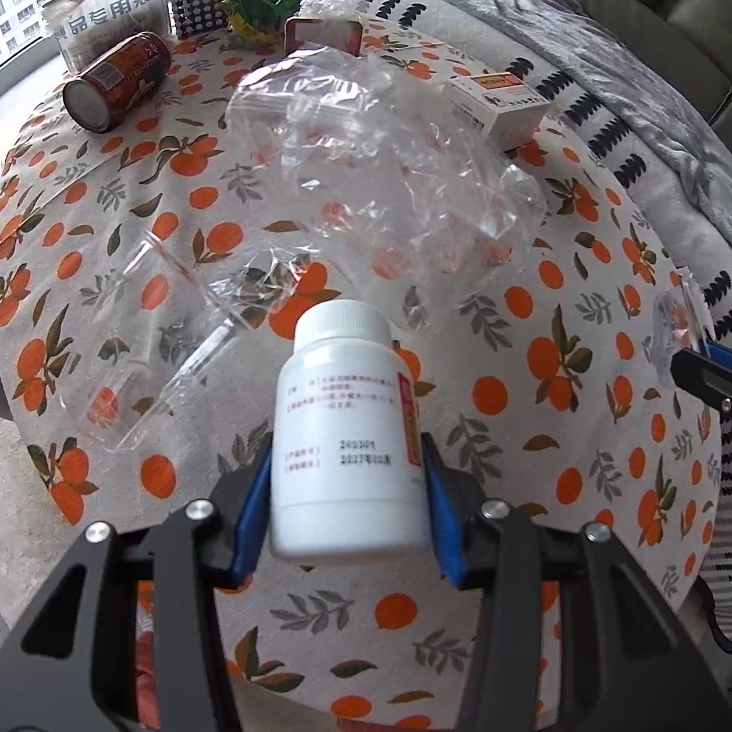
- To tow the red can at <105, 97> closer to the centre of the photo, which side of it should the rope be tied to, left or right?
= right
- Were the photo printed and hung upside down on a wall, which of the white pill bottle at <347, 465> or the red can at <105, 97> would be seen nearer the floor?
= the red can
